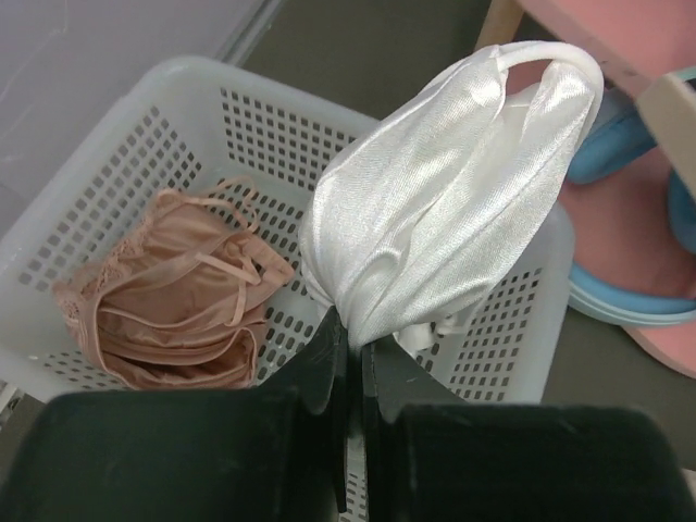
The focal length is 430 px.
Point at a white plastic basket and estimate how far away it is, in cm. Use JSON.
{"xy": [201, 122], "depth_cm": 37.0}
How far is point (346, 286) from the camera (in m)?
0.10
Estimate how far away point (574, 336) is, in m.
0.38
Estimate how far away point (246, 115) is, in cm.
35.7
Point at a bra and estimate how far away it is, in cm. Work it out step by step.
Location: (168, 314)
Endpoints: (81, 347), (277, 253)
Span in the image = sqrt((277 - 81)^2 + (347 - 253)^2) = 217 px
Physical span ≈ 15.6 cm
Distance from the camera = focal length * physical span / span in the image = 430 * 15.6 / 217 = 30.9 cm
